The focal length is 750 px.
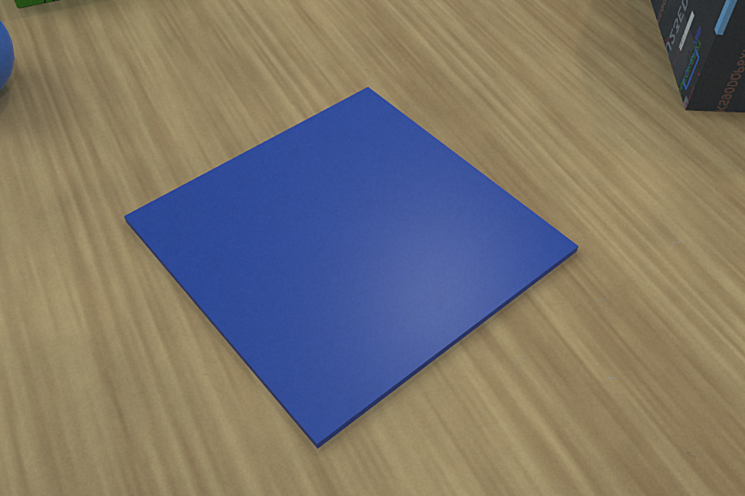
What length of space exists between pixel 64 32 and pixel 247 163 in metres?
0.121

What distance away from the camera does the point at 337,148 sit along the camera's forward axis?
270mm

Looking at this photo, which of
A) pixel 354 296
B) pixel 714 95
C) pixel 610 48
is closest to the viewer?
pixel 354 296

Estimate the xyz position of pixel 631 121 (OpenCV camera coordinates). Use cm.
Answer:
(9.8, -4.8, 28.4)

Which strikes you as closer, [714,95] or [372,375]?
[372,375]

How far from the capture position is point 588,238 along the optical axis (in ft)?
0.810

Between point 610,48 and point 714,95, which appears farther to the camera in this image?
point 610,48

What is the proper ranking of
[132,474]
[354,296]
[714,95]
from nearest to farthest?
[132,474] → [354,296] → [714,95]

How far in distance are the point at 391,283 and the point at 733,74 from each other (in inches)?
5.99

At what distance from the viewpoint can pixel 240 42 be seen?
31.6cm

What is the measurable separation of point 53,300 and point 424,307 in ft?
0.374

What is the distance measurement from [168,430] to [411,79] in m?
0.168

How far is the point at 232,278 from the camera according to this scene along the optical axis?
0.763ft

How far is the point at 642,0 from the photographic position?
0.336m

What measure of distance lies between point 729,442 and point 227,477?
13.4 cm

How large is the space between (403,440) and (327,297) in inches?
1.98

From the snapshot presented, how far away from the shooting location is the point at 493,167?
0.268 metres

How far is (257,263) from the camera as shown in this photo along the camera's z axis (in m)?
0.236

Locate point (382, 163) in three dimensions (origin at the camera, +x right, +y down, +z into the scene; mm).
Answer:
(3, -30, 265)

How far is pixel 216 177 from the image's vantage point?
0.261 meters

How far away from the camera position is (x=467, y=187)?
0.258 metres

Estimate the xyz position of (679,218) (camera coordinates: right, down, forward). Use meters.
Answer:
(0.104, -0.010, 0.253)

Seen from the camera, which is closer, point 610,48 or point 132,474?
point 132,474
